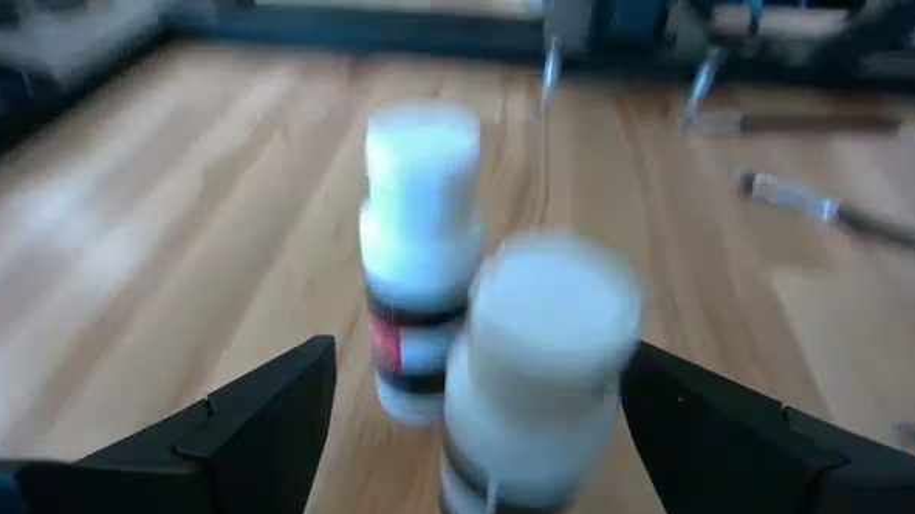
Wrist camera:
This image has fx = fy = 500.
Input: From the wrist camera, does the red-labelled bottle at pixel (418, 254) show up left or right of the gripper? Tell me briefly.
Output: Left.
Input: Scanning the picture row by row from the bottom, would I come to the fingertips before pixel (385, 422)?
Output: No.
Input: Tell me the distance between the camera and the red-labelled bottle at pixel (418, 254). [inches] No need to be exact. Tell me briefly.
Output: Somewhere near 5 inches.
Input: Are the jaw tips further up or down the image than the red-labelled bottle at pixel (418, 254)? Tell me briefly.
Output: In the image, the jaw tips appear further down.
